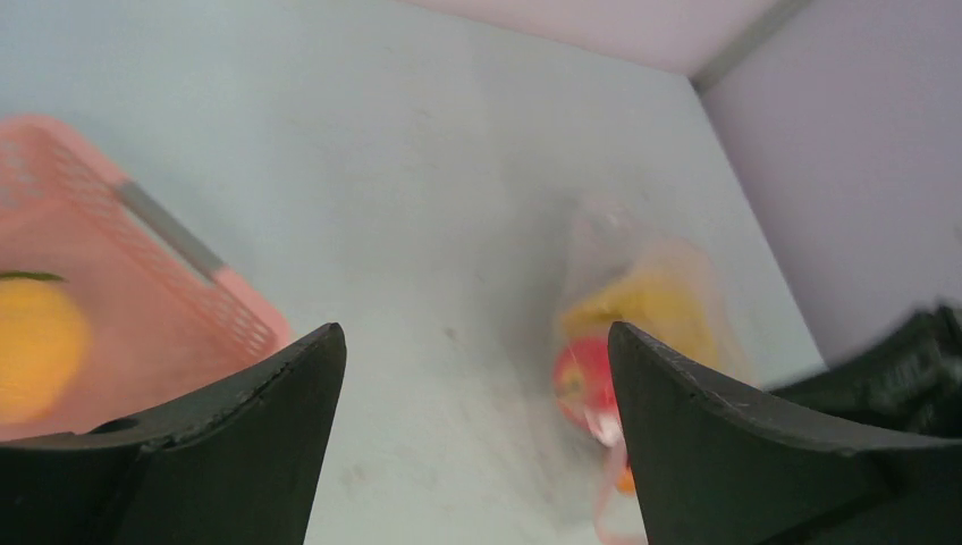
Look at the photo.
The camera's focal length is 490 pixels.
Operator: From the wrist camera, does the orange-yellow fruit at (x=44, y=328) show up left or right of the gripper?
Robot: Left
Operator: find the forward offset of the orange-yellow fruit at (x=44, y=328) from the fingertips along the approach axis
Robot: 0.067m
